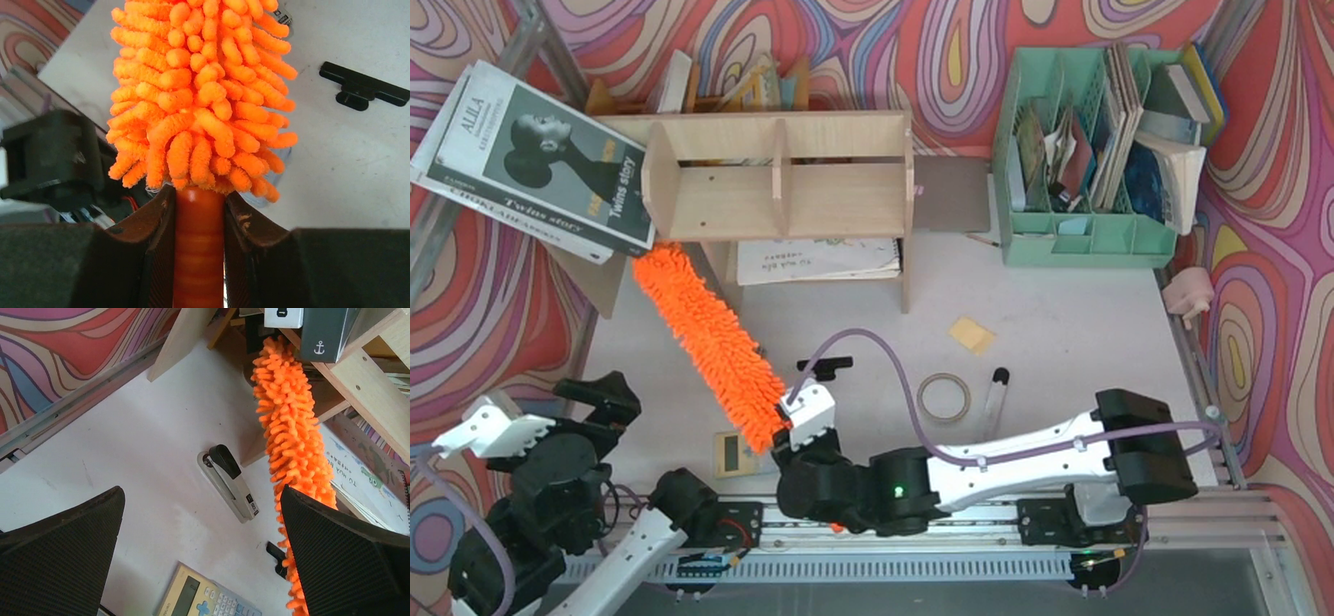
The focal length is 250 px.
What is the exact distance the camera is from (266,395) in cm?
31.3

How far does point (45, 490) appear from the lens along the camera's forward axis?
1.089 feet

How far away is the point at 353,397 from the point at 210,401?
290mm

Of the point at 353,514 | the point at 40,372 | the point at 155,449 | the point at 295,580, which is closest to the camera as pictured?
the point at 295,580

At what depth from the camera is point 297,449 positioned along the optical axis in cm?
27.7

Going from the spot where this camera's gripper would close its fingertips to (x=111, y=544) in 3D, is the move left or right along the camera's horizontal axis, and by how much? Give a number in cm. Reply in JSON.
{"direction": "left", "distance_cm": 4.6}

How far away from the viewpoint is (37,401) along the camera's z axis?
1.266ft

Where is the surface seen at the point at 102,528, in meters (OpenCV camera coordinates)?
(-0.048, 0.032, 0.118)

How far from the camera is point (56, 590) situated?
82 millimetres

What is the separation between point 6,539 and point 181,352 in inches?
19.66

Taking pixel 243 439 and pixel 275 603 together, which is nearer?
pixel 275 603

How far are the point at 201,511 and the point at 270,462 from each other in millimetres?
183

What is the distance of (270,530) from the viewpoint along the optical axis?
0.49 metres

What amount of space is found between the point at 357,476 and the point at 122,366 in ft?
1.69

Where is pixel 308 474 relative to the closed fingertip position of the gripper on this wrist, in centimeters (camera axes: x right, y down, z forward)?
(11.6, -0.5, 12.7)

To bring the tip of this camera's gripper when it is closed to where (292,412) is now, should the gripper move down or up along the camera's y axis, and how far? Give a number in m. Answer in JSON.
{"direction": "up", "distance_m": 0.075}

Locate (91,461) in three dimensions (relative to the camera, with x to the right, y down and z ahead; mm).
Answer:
(-171, 0, 376)

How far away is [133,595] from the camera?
0.34 meters

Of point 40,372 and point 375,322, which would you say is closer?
point 375,322

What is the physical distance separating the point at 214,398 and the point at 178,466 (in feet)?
0.64

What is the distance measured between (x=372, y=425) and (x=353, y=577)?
0.33m

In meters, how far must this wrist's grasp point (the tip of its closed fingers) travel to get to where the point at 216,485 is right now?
0.32

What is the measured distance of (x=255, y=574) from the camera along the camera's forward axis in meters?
0.44

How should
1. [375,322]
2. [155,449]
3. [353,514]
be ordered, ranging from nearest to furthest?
[375,322] < [155,449] < [353,514]

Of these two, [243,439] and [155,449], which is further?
[243,439]

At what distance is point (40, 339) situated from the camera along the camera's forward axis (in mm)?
304

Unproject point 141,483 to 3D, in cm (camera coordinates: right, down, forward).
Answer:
(-10.1, 3.5, 40.1)
